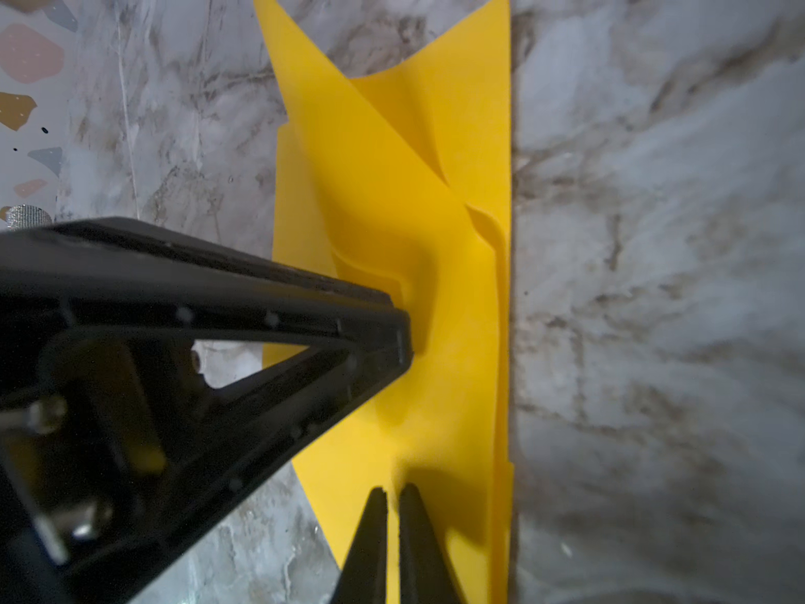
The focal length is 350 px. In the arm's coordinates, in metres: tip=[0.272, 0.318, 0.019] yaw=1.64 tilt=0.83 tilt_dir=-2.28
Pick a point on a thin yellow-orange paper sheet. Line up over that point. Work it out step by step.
Thin yellow-orange paper sheet: pixel (410, 170)
Spot straight below the gripper: (404, 496)
Gap right in the image ≈ 0.009 m
Gap up in the image ≈ 0.084 m
Image right, in the arm's axes = (cos(yaw), sin(yaw)) = (cos(1.64), sin(1.64)) = (-0.069, 0.998)
Image up, in the arm's axes = (-sin(yaw), cos(yaw)) = (-0.998, -0.069)
Move = gap right × image right + gap up × image up = 0.009 × (-0.069, 0.998) + 0.084 × (-0.998, -0.069) = (-0.084, 0.003) m
New position = tip + move = (0.272, 0.318) + (-0.084, 0.003) = (0.188, 0.321) m
Length of the move = √((-0.084)² + 0.003²) = 0.084 m
Lined up before the move (within 0.02 m)? 0.084 ≥ 0.02, so no
